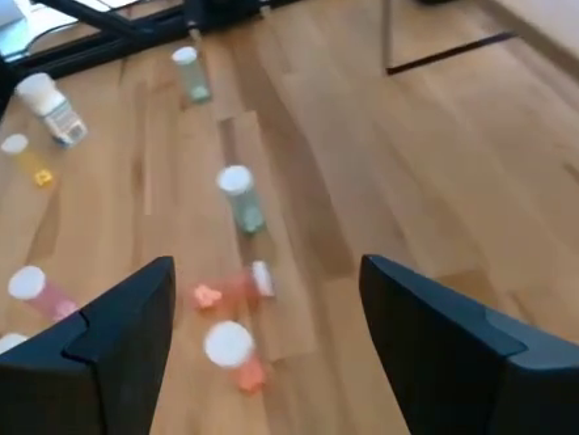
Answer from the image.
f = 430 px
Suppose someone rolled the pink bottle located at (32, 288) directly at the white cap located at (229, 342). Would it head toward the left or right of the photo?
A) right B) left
A) right
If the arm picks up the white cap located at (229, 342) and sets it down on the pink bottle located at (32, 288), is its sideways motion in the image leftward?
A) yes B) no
A) yes
